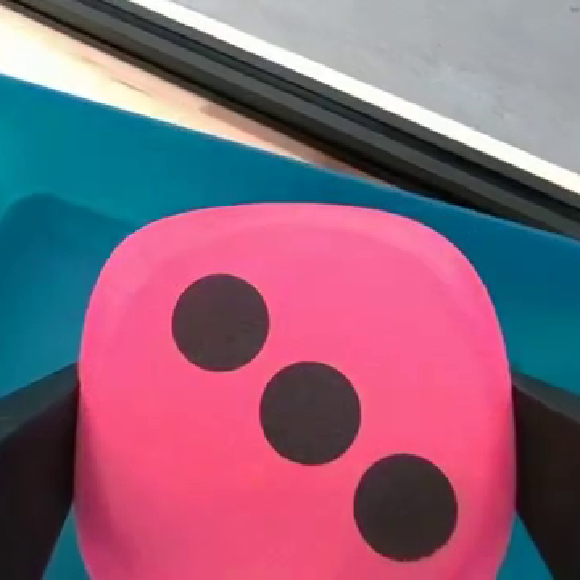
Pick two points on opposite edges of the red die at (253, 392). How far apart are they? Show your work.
True span ~ 7.3 cm
Edge pixels: (81, 392), (509, 392)
Apparent span = 509 - 81 = 428 px
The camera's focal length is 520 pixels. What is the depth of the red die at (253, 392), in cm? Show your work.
Depth = focal length * true span / apparent span = 520 * 7.3 / 428 = 8.9 cm
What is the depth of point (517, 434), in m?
0.09
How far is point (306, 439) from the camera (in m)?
0.08
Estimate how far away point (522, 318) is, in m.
0.17
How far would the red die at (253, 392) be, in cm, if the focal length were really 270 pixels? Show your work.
Depth = focal length * true span / apparent span = 270 * 7.3 / 428 = 4.6 cm
